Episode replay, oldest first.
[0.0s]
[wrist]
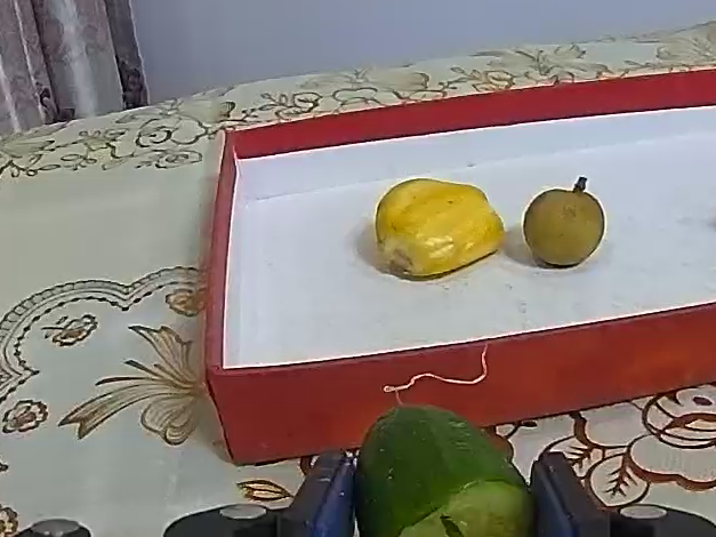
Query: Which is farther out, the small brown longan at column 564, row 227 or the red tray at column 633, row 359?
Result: the small brown longan
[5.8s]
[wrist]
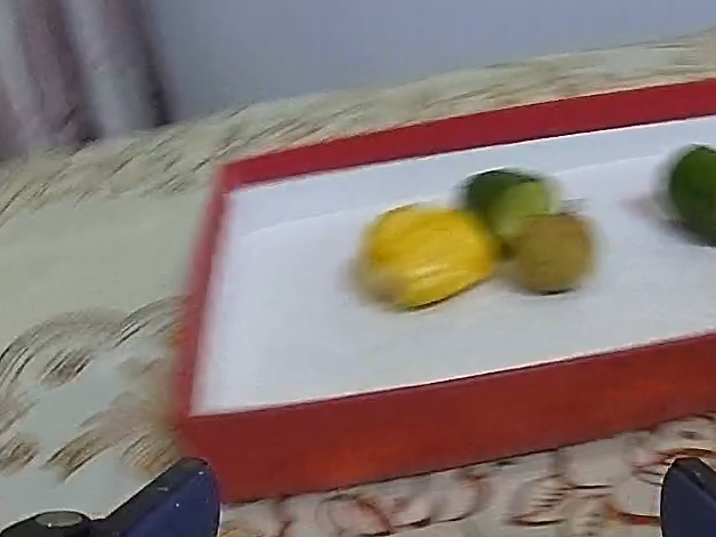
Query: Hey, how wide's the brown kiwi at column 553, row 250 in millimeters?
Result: 29 mm
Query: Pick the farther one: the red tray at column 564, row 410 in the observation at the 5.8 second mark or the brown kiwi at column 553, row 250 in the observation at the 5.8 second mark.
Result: the brown kiwi
